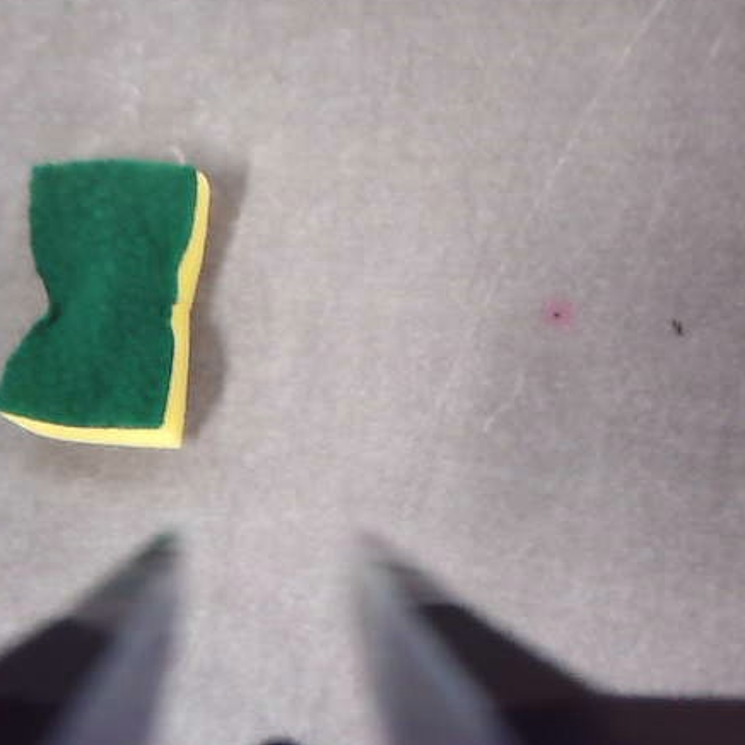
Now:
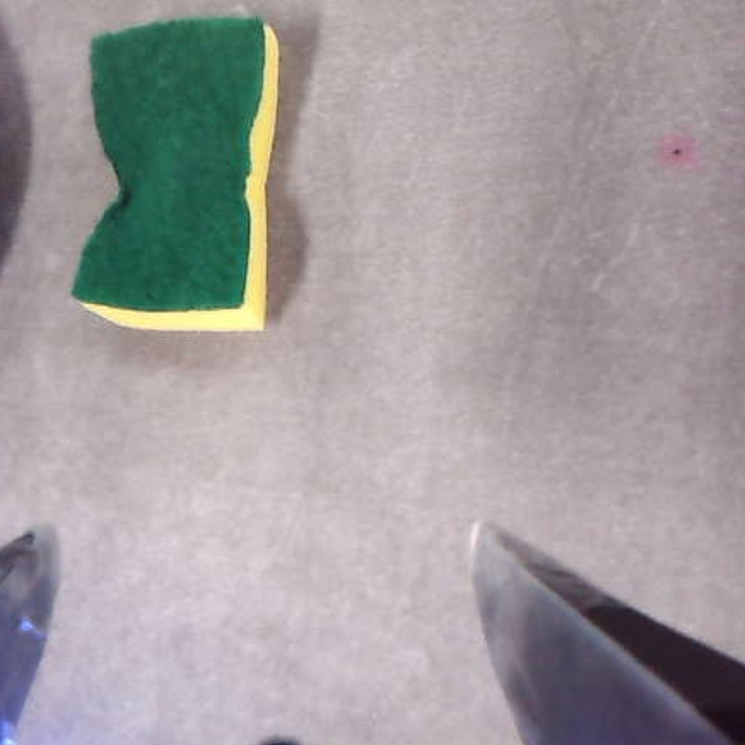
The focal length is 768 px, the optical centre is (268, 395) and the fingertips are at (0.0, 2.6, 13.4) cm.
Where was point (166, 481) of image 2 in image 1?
[72, 593]
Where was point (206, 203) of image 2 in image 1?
[133, 327]
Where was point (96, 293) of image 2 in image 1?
[16, 404]
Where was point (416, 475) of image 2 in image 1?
[319, 597]
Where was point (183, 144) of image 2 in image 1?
[114, 271]
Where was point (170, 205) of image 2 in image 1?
[97, 327]
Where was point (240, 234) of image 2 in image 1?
[163, 359]
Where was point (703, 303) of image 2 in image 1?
[578, 449]
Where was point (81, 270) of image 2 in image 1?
[3, 382]
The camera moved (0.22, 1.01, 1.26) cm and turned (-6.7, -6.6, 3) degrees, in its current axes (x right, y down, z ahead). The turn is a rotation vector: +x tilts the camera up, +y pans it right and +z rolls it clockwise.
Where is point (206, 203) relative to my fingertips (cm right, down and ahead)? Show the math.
Match in image 1: (133, 327)
Lens distortion: small
Corrected for the turn = (133, 327) rotated by (6.7, 6.6, -3) degrees = (216, 242)
Parallax in y = 242 − 203 = 39 px
Pixels from centre = 242 − 395 = -153 px
Depth = (focal length × move down − pixels from centre × move ahead) / parallax = (768 × 1.01 − (-153) × 1.26) / 39 = (775.68 − (-192.78)) / 39 = 968.46 / 39 = 24.8 cm
Right of the camera = (x − centre x) × depth / focal length = (206 − 268) × 24.8 / 768 = -2.0 cm
Down from the camera = (y − centre y) × depth / focal length = (203 − 395) × 24.8 / 768 = -6.2 cm
From the fingertips = (right, down, depth) − fingertips = (-2.0, -6.2, 24.8) − (0.0, 2.6, 13.4) = (-2.0, -8.8, 11.4) cm
Is that point where the fingertips would close? no
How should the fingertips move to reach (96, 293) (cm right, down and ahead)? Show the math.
Match in image 1: (16, 404)
Lens distortion: small
Corrected for the turn = (16, 404) rotated by (6.7, 6.6, -3) degrees = (108, 326)
Parallax in y = 326 − 293 = 33 px
Pixels from centre = 326 − 395 = -69 px
Depth = (focal length × move down − pixels from centre × move ahead) / parallax = (768 × 1.01 − (-69) × 1.26) / 33 = (775.68 − (-86.94)) / 33 = 862.62 / 33 = 26.1 cm
Right of the camera = (x − centre x) × depth / focal length = (96 − 268) × 26.1 / 768 = -5.8 cm
Down from the camera = (y − centre y) × depth / focal length = (293 − 395) × 26.1 / 768 = -3.5 cm
From the fingertips = (right, down, depth) − fingertips = (-5.8, -3.5, 26.1) − (0.0, 2.6, 13.4) = (-5.8, -6.1, 12.7) cm
Is that point where the fingertips would close? no
